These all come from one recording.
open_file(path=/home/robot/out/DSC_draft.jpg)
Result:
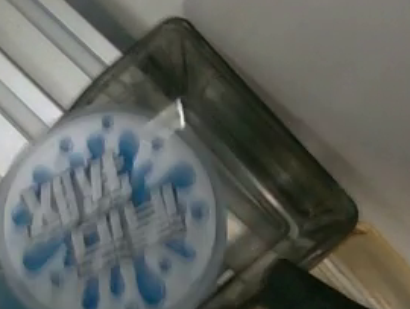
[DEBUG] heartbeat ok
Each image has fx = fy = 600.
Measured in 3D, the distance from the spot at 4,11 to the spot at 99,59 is 5 centimetres.
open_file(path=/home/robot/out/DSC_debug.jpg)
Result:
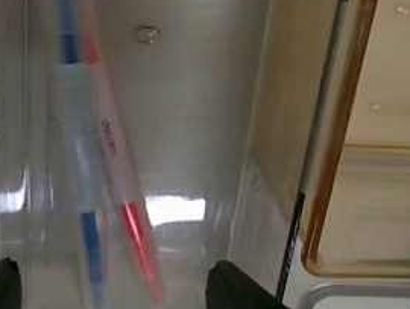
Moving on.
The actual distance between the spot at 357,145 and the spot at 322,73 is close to 8 centimetres.
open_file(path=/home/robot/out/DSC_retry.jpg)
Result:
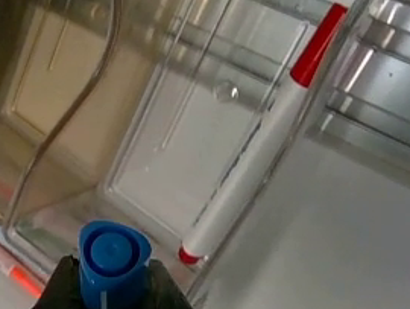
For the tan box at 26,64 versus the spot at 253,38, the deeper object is the tan box at 26,64.
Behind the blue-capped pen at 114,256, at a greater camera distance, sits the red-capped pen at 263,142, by 13 centimetres.
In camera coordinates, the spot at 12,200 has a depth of 23 centimetres.
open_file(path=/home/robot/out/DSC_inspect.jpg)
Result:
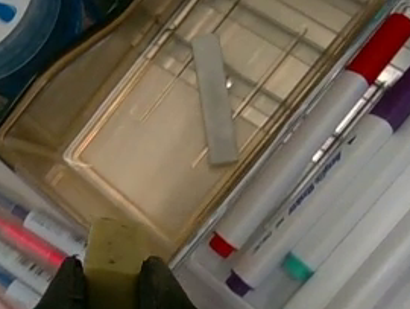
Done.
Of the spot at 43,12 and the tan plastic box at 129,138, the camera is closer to the spot at 43,12.
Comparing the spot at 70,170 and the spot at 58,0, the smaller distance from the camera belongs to the spot at 58,0.
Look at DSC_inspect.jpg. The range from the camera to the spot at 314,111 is 26 centimetres.
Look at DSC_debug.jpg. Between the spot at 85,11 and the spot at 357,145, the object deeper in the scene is the spot at 357,145.
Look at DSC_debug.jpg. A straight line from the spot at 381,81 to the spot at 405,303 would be 10 centimetres long.
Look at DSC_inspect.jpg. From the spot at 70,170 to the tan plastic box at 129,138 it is 3 centimetres.
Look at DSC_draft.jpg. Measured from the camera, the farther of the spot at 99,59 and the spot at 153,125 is the spot at 99,59.
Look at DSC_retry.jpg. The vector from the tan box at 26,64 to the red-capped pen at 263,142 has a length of 14 centimetres.
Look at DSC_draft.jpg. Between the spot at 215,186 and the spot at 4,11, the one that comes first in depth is the spot at 215,186.
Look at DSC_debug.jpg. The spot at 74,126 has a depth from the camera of 19 centimetres.
